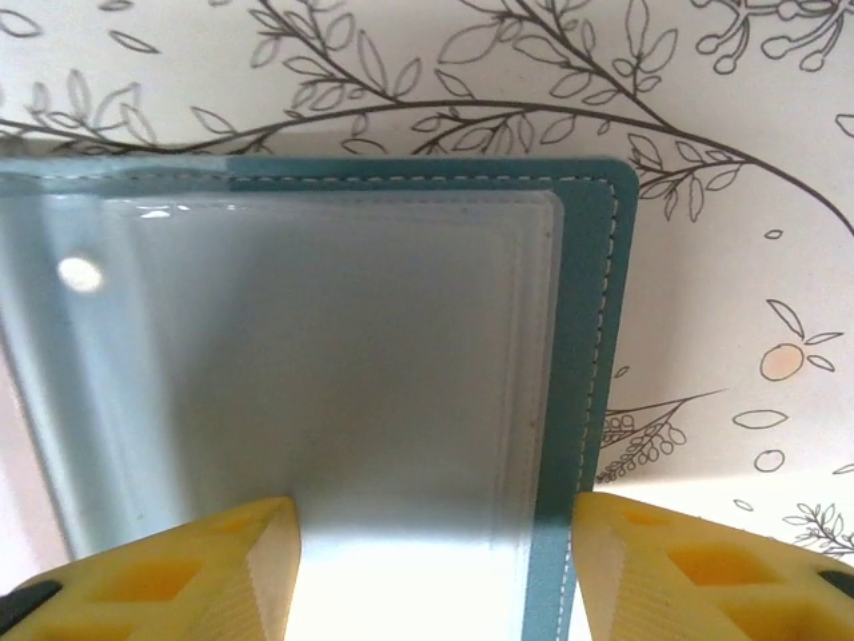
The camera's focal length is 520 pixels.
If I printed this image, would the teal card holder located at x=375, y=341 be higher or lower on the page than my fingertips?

higher

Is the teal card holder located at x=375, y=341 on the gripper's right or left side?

left

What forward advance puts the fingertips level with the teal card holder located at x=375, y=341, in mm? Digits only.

5

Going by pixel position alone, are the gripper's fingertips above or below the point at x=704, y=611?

above

